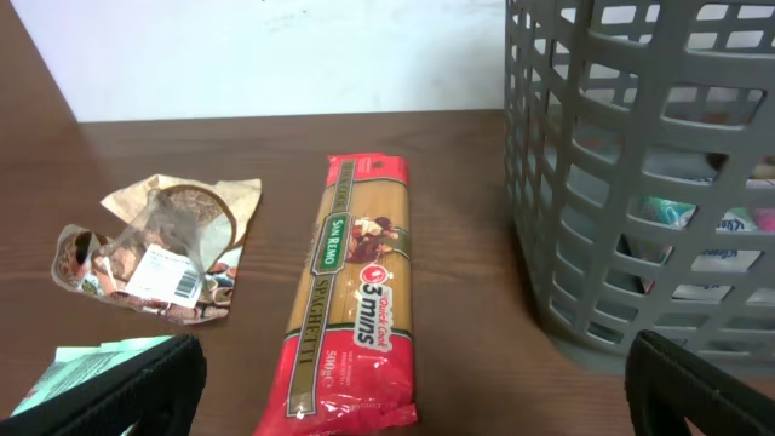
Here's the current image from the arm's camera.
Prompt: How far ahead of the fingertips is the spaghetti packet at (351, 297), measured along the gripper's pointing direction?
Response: 153 millimeters

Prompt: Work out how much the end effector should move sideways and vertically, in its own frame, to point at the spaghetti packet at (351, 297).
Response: Left: 27 millimeters; down: 99 millimeters

